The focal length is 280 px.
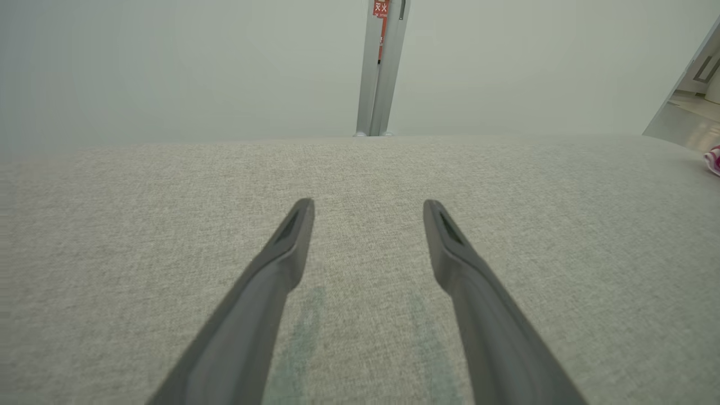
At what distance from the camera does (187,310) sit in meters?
0.117

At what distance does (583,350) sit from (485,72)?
63.4cm

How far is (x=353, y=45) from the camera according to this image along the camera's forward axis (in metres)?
0.516

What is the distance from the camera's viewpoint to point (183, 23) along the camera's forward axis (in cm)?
42.9

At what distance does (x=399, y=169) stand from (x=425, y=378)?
164 mm

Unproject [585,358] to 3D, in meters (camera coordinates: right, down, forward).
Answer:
(0.101, 0.074, 0.117)

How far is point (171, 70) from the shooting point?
18.18 inches

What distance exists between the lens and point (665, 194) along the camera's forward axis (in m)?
0.255

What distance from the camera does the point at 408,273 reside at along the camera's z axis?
5.70 inches

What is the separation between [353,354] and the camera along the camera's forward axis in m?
0.110

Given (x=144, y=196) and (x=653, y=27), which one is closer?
(x=144, y=196)

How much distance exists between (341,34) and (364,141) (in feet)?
1.026

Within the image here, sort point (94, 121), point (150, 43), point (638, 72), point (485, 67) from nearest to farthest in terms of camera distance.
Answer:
point (150, 43), point (94, 121), point (485, 67), point (638, 72)

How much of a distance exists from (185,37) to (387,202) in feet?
1.558

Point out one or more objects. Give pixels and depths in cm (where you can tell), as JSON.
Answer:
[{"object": "bench", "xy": [113, 225], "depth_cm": 15.4}, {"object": "garment", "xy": [714, 160]}, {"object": "red label", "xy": [381, 9]}]

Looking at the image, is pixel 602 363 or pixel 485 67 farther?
pixel 485 67

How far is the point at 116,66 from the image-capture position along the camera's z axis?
437 millimetres

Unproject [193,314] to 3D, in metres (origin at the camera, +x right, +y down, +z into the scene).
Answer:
(-0.072, 0.053, 0.116)
